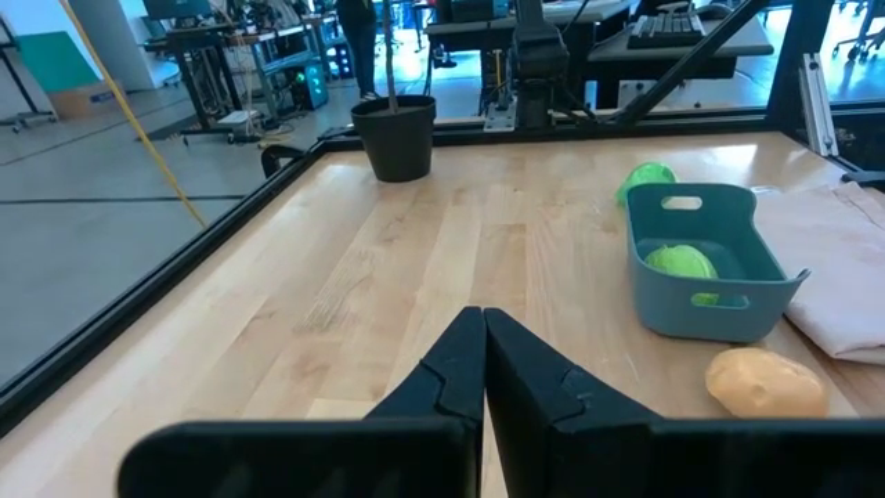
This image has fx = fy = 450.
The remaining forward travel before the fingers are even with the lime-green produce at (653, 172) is 14.8 in.
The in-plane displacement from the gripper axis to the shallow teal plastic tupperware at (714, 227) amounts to 9.1 in to the right and 2.4 in down.
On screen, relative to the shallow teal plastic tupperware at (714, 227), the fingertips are lower.
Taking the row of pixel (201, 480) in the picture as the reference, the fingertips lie above it.
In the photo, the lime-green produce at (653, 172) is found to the right of the gripper.
